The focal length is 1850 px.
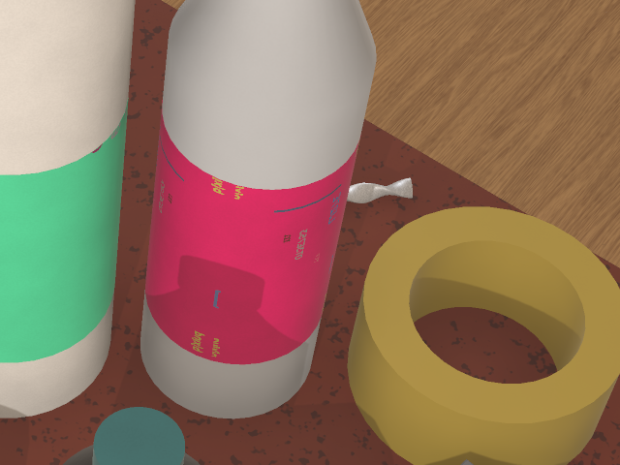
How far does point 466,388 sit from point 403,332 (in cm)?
3.6

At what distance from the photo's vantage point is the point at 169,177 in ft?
2.29

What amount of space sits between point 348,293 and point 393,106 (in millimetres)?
1157

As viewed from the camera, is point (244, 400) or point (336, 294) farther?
point (336, 294)

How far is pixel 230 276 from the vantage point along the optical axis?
0.71 metres

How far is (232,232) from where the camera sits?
0.69 meters

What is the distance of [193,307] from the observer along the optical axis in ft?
2.42

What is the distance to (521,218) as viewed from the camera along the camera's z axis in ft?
2.69

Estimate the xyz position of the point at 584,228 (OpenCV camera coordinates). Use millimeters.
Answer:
(283, -4, 1907)

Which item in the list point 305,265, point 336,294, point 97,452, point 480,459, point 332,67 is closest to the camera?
point 97,452

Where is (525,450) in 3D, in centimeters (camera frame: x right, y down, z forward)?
(8.9, 9.0, 76.6)

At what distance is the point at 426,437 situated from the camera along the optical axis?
0.77 m

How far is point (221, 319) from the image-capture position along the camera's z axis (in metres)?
0.74

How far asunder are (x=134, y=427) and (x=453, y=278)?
0.25 m

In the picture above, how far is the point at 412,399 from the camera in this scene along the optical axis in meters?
0.76

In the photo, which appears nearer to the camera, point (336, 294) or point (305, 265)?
point (305, 265)

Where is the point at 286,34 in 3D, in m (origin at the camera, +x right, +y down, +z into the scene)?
(-0.008, -0.068, 0.633)

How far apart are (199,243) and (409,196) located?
0.19 metres

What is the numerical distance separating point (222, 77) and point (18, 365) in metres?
0.17

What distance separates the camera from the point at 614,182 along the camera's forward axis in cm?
195.3

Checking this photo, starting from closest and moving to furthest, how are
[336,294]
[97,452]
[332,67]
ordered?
[97,452] < [332,67] < [336,294]

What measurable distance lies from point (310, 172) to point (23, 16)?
0.13 meters

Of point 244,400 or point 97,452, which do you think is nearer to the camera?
point 97,452
